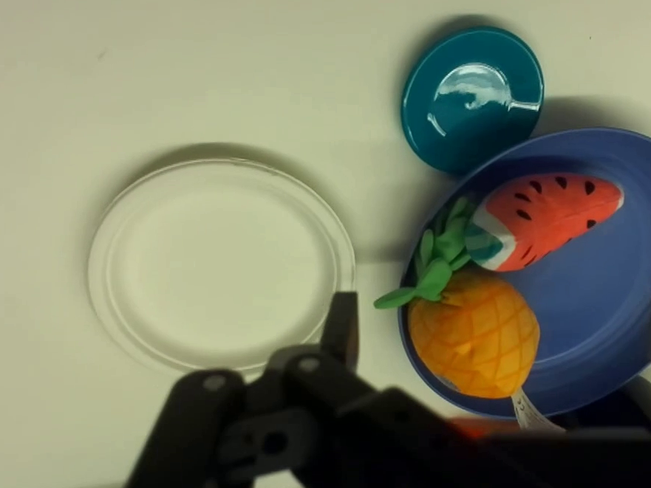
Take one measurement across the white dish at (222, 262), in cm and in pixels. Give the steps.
True span: about 17.8 cm
Edge pixels: (88, 260), (354, 269)
Apparent span = sqrt((354 - 88)^2 + (269 - 260)^2) = 266 px
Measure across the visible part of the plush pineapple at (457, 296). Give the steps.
True span: about 11.6 cm
Edge pixels: (418, 249), (526, 377)
Apparent span = sqrt((526 - 418)^2 + (377 - 249)^2) = 167 px
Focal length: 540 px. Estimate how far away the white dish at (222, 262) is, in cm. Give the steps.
Depth = focal length * true span / apparent span = 540 * 17.8 / 266 = 36.1 cm
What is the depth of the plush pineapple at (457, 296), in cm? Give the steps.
Depth = focal length * true span / apparent span = 540 * 11.6 / 167 = 37.5 cm
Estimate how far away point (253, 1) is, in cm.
31.8
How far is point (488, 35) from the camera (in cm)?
34.1
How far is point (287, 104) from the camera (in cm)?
34.6
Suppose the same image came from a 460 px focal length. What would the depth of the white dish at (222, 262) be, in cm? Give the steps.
Depth = focal length * true span / apparent span = 460 * 17.8 / 266 = 30.8 cm
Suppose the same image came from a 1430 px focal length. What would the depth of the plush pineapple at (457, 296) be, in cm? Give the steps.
Depth = focal length * true span / apparent span = 1430 * 11.6 / 167 = 99.3 cm
